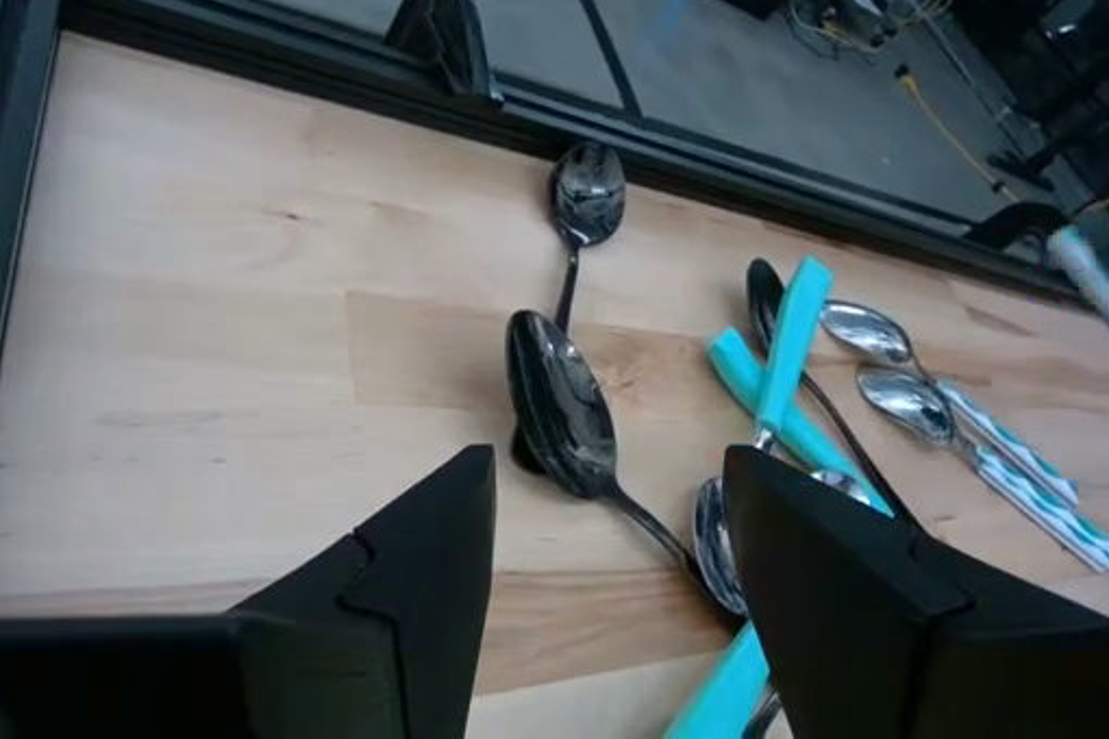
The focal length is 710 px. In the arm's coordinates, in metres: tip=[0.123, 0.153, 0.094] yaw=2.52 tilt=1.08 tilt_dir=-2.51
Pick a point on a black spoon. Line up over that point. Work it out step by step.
Black spoon: at (586, 177)
Going straight down, the gripper lands at: (383, 640)
Offset right in the image ≈ 0.058 m
Offset up in the image ≈ 0.199 m
Image right, in the arm's axes = (cos(yaw), sin(yaw)) = (cos(2.52), sin(2.52)) = (-0.813, 0.582)
Image up, in the arm's axes = (-sin(yaw), cos(yaw)) = (-0.582, -0.813)
Move = offset right · image right + offset up · image up = 0.058 · (-0.813, 0.582) + 0.199 · (-0.582, -0.813) = (-0.163, -0.128) m
New position = tip + move = (0.123, 0.153) + (-0.163, -0.128) = (-0.040, 0.025) m
Distance to move = √((-0.163)² + (-0.128)²) = 0.207 m
Lined up before the move (within 0.02 m)? 0.207 ≥ 0.02, so no
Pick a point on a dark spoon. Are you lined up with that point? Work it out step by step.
Dark spoon: at (555, 394)
Going straight down, the gripper lands at: (383, 640)
Offset right in the image ≈ 0.038 m
Offset up in the image ≈ 0.075 m
Image right, in the arm's axes = (cos(yaw), sin(yaw)) = (cos(2.52), sin(2.52)) = (-0.813, 0.582)
Image up, in the arm's axes = (-sin(yaw), cos(yaw)) = (-0.582, -0.813)
Move = offset right · image right + offset up · image up = 0.038 · (-0.813, 0.582) + 0.075 · (-0.582, -0.813) = (-0.075, -0.039) m
New position = tip + move = (0.123, 0.153) + (-0.075, -0.039) = (0.048, 0.114) m
Distance to move = √((-0.075)² + (-0.039)²) = 0.085 m
Lined up (within 0.02 m)? 0.085 ≥ 0.02, so no
